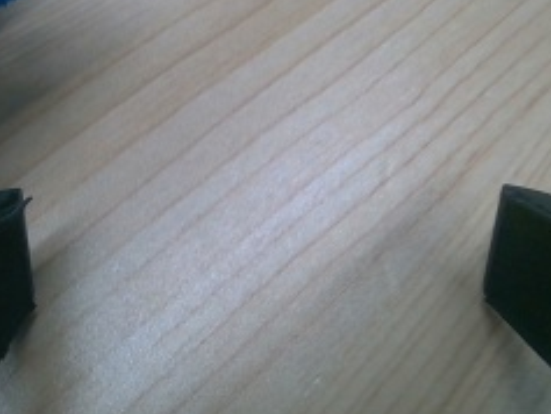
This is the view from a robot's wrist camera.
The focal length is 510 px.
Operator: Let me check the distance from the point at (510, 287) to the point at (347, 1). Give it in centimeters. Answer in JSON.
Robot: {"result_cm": 9.8}
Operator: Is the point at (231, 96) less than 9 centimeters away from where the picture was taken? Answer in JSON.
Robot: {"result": false}
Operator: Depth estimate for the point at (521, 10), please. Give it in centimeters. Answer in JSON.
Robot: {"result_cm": 16.3}
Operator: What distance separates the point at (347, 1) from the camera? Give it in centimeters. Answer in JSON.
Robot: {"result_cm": 15.5}
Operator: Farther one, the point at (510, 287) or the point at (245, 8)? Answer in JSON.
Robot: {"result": "point at (245, 8)"}
